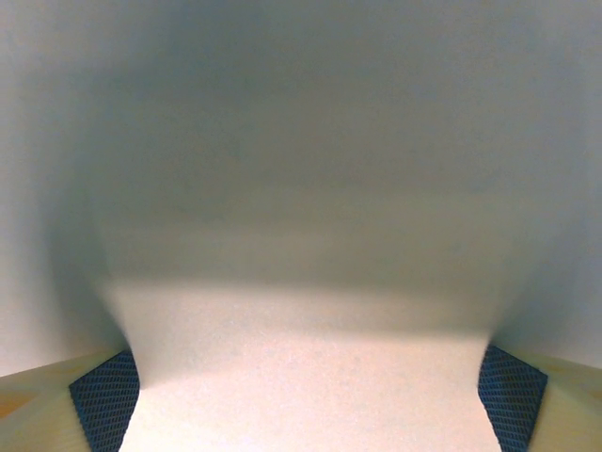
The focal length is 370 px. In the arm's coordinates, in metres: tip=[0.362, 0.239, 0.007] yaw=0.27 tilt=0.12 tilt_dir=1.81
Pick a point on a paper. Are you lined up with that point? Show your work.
Paper: at (301, 377)
Going straight down, the gripper lands at: (307, 366)
Error right in the image ≈ -0.002 m
Error up in the image ≈ -0.003 m
Image right, in the arm's axes = (cos(yaw), sin(yaw)) = (cos(0.27), sin(0.27)) = (0.964, 0.267)
Image up, in the arm's axes = (-sin(yaw), cos(yaw)) = (-0.267, 0.964)
Move = error right × image right + error up × image up = -0.002 × (0.964, 0.267) + (-0.003) × (-0.267, 0.964) = (-0.001, -0.003) m
New position = tip + move = (0.362, 0.239) + (-0.001, -0.003) = (0.361, 0.236) m
Length of the move = √((-0.001)² + (-0.003)²) = 0.003 m
Lined up (within 0.02 m)? 0.003 < 0.02, so yes
